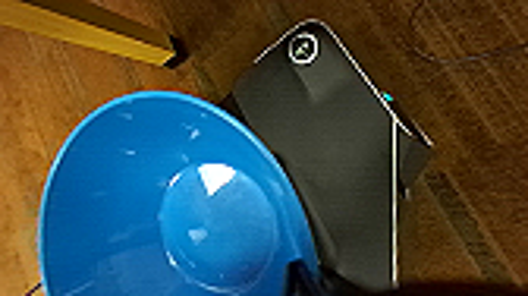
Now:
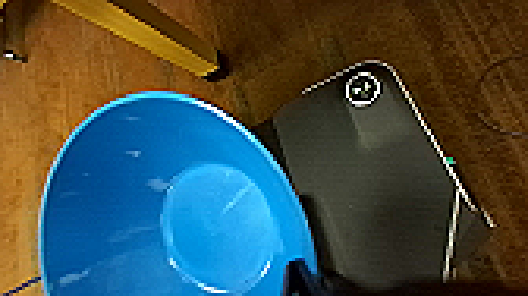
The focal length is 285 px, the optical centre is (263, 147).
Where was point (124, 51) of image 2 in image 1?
[78, 56]
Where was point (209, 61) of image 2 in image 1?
[164, 48]
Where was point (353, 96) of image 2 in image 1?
[296, 56]
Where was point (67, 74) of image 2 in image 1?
[27, 89]
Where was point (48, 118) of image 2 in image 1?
[19, 137]
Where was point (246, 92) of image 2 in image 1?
[208, 72]
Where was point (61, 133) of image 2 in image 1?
[37, 150]
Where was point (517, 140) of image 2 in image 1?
[450, 66]
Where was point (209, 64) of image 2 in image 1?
[165, 52]
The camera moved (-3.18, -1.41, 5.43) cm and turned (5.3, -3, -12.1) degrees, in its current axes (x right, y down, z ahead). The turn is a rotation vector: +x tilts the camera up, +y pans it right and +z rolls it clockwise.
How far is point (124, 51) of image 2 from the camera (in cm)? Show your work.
Match in image 1: (78, 56)
Lens distortion: small
With the camera's turn undone = (78, 56) rotated by (-5.3, 3, 12.1) degrees = (122, 54)
Disparity in y = 54 - 51 = 3 px, too small to triangulate
Depth by eye ≈ 126.1 cm
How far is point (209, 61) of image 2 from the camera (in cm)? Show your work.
Match in image 1: (164, 48)
Lens distortion: small
With the camera's turn undone = (164, 48) rotated by (-5.3, 3, 12.1) degrees = (202, 62)
Disparity in x = 202 - 209 = -7 px, too small to triangulate
Depth by eye ≈ 85.5 cm
